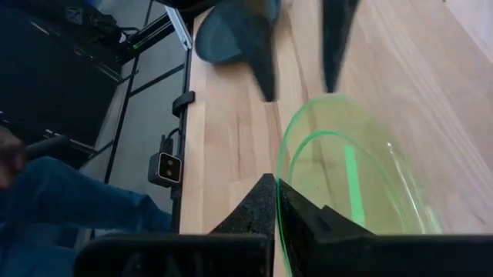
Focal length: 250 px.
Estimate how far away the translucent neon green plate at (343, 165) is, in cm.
26.9
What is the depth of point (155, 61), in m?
2.525
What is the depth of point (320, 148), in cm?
31.0
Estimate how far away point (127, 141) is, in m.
2.165
